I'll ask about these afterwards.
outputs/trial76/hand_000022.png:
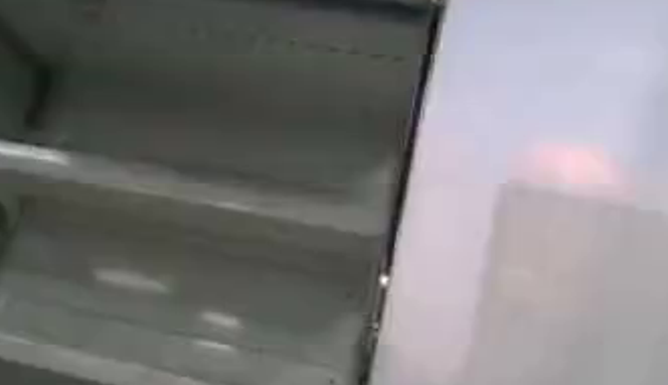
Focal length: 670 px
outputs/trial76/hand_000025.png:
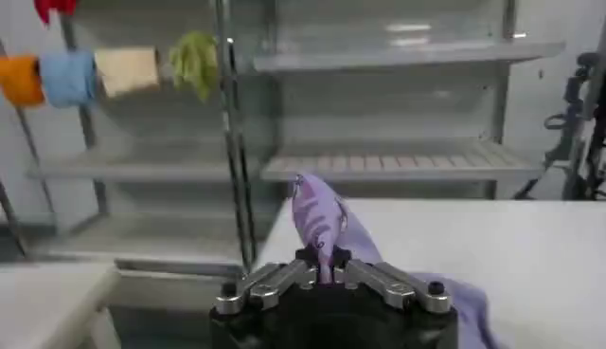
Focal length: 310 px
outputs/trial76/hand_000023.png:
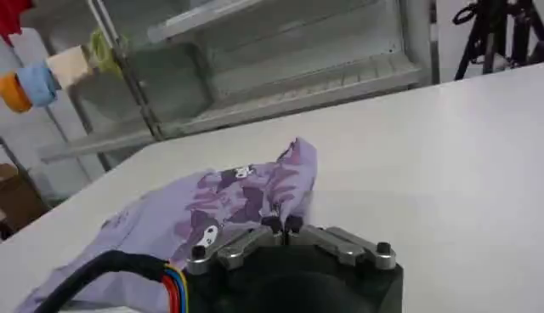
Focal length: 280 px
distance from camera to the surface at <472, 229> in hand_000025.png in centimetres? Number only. 54
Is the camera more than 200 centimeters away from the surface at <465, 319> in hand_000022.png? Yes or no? no
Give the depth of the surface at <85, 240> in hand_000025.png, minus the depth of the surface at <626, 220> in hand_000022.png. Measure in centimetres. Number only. -30
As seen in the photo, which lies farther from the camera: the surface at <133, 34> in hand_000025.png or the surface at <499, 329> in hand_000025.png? surface at <133, 34> in hand_000025.png
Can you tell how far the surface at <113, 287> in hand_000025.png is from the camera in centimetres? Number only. 47
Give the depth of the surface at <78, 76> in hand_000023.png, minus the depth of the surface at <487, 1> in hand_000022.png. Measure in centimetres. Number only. -71
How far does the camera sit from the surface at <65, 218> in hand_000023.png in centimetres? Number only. 48
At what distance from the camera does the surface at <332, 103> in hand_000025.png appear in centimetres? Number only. 135
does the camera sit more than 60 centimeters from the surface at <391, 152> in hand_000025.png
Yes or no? yes
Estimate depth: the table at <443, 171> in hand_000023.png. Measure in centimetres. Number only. 28
